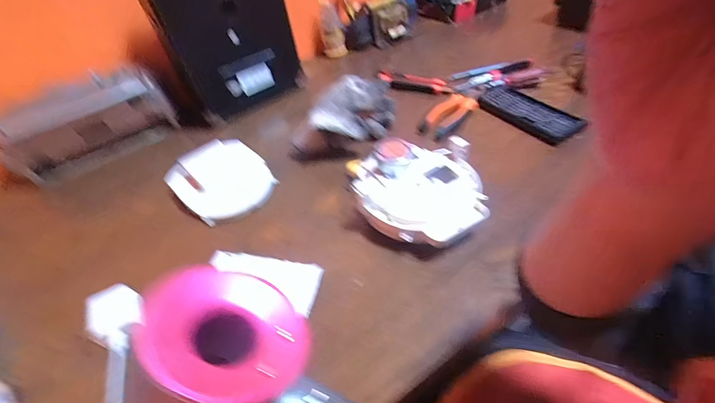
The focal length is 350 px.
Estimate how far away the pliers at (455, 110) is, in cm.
57.7
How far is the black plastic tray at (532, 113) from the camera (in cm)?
53.5
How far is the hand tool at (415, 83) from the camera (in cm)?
64.8
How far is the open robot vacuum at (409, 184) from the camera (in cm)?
43.0
